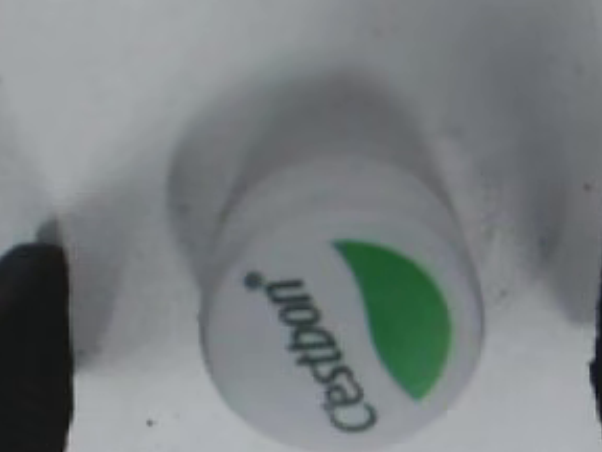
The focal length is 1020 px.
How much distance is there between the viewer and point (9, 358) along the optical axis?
10.2cm

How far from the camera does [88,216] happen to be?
118mm

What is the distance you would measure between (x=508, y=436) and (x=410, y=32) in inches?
2.16

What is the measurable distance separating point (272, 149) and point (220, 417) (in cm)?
3.7

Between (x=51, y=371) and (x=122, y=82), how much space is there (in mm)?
32

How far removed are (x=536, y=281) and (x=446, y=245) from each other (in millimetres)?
19

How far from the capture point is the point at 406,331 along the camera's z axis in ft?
0.363

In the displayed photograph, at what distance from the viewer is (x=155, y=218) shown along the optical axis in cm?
11.8

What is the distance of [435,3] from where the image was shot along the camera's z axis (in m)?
0.106

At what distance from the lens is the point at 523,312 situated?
0.406ft

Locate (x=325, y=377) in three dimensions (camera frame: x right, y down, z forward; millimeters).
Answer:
(3, 16, 114)

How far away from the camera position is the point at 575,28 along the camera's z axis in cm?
10.7

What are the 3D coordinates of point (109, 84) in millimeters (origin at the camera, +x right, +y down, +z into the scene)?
(-21, -15, 111)

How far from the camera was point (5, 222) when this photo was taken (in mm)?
119

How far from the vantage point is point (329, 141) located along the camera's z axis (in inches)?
4.47

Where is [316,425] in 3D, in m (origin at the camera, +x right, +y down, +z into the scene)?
(0.002, 0.022, 0.117)

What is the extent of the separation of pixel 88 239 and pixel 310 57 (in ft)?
0.110
